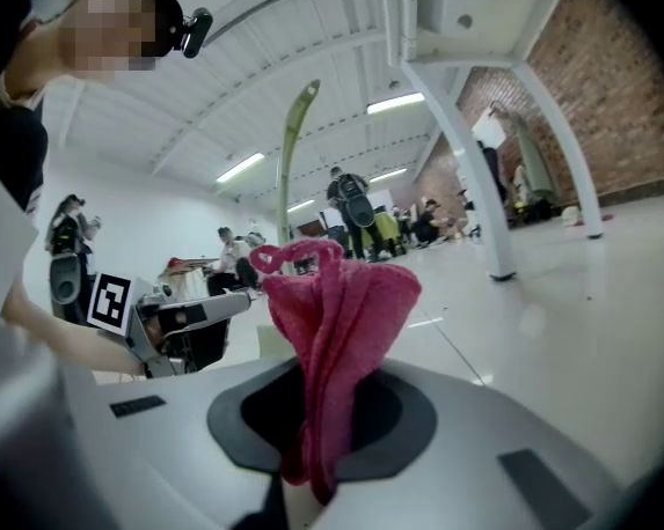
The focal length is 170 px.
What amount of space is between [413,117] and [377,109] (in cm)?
158.1

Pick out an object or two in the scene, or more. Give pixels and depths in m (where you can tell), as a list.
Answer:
- cloth (337, 315): 0.071 m
- handle (292, 141)

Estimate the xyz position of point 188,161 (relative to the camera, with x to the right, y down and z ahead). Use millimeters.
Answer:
(-2876, -2110, 2578)

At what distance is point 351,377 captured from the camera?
70 mm

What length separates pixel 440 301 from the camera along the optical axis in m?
0.37

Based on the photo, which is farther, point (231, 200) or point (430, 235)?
point (231, 200)

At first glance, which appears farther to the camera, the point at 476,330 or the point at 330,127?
the point at 330,127

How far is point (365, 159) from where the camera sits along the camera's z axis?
15.523 ft

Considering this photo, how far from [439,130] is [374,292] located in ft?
17.00

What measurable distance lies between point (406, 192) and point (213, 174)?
620.7cm

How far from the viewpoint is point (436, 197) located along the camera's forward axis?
4.80 meters

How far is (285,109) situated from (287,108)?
4.5 cm

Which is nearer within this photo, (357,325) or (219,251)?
(357,325)

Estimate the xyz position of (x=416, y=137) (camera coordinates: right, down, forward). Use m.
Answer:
(2.398, -3.560, 3.998)

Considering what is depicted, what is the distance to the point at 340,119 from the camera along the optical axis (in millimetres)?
2965

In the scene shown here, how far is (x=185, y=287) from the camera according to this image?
2.54 meters

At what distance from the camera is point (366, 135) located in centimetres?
368.6

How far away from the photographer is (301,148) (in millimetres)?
3437
